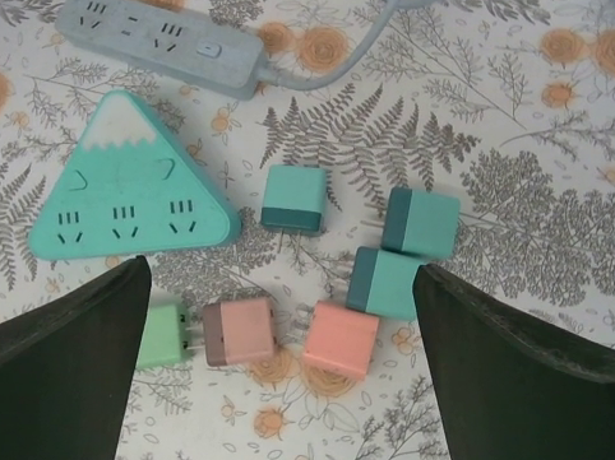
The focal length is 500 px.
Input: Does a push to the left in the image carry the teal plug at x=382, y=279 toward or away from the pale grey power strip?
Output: toward
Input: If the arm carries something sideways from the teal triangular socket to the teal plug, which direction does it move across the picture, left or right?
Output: right
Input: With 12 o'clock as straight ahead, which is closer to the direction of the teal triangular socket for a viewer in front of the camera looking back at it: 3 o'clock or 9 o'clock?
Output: 3 o'clock
